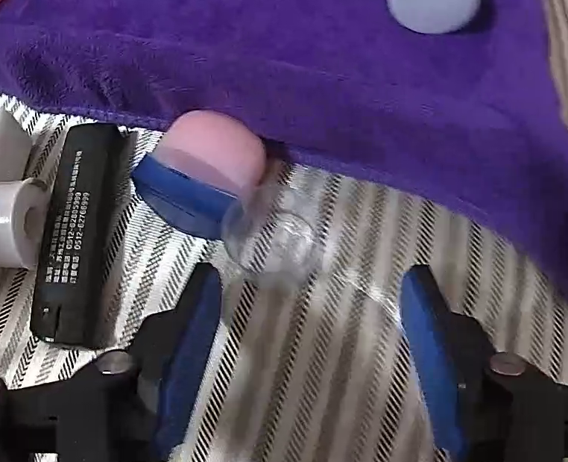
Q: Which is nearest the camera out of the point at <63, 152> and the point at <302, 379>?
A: point at <302, 379>
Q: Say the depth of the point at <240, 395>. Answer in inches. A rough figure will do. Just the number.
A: 5
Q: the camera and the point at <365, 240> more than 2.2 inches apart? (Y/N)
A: Y
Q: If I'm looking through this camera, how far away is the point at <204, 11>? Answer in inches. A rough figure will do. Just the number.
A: 7
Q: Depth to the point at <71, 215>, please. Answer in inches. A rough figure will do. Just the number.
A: 5
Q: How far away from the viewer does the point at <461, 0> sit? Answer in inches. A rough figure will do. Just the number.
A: 6
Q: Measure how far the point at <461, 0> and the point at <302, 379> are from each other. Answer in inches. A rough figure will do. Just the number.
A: 6
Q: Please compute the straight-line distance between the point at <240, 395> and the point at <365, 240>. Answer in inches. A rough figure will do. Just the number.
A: 2
